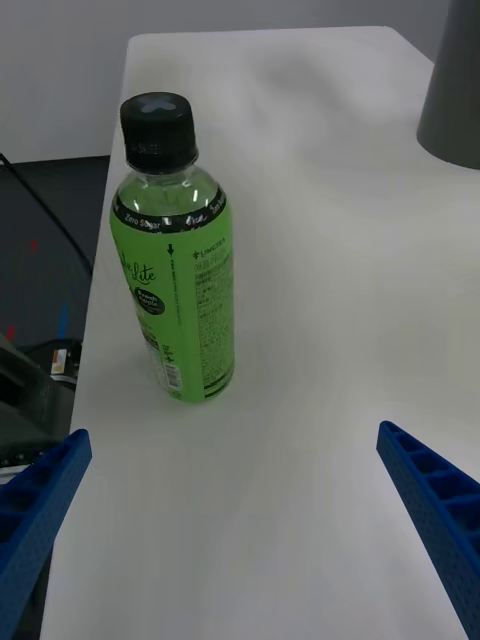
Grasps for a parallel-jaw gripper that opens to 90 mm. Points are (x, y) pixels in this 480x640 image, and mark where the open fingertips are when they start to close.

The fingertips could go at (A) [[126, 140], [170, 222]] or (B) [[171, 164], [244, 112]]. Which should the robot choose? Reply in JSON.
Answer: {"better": "A", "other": "finger_hits_object"}

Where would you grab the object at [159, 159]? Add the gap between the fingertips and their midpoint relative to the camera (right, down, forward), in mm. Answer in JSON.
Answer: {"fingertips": [[104, 187], [223, 178]], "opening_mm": 53, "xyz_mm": [-32, -63, 177]}

